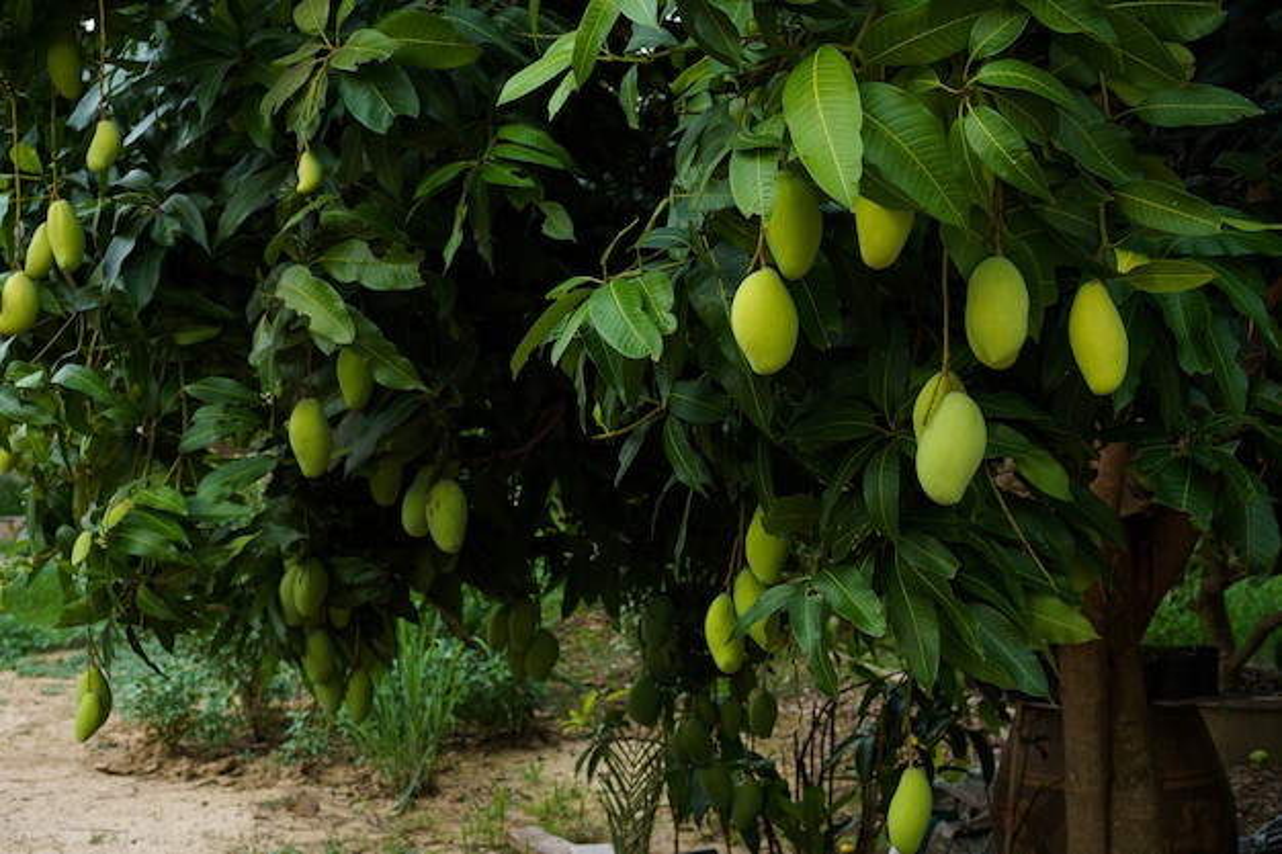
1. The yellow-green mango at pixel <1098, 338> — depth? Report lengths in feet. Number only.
8
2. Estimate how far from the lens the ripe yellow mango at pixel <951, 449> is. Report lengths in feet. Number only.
8
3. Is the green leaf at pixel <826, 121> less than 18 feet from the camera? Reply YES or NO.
YES
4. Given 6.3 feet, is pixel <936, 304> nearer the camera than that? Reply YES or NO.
NO
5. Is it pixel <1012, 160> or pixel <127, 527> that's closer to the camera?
pixel <1012, 160>
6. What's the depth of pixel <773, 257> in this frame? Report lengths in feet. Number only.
9
